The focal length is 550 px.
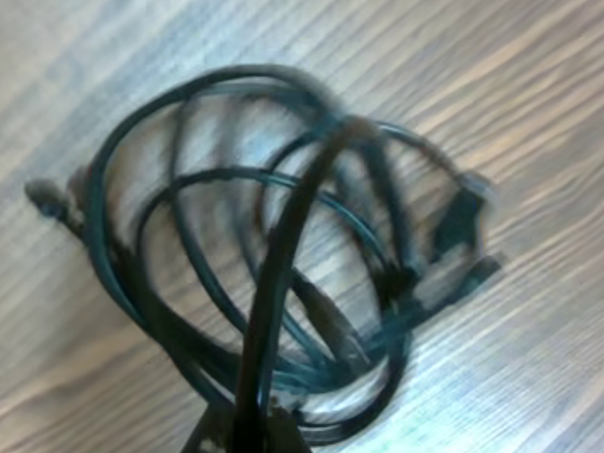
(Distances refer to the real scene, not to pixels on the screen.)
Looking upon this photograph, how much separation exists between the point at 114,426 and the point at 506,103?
0.240m

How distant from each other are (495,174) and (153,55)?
17.0 centimetres

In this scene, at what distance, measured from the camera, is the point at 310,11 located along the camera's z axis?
0.834 ft

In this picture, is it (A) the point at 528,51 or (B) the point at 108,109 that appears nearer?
(B) the point at 108,109

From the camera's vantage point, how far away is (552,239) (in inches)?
11.05

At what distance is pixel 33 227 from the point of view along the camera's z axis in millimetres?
238

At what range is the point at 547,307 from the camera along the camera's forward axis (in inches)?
11.12

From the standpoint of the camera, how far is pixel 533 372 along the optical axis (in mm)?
283

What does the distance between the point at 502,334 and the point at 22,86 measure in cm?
25.3

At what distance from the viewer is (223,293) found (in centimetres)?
25.4

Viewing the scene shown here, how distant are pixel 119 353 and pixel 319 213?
0.369 feet

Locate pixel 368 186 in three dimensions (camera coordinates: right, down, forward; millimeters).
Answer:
(30, -19, 262)

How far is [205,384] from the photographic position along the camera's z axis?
255mm

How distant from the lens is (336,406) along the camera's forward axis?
0.876 feet

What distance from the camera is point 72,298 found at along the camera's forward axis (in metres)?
0.243

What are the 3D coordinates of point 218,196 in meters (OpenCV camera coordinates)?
(-0.038, -0.014, 0.251)

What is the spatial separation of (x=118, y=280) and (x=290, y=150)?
0.322 feet

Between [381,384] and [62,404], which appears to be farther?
[381,384]

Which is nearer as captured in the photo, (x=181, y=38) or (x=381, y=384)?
(x=181, y=38)

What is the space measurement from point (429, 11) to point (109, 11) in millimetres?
146

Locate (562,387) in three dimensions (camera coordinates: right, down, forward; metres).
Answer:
(0.130, 0.081, 0.287)
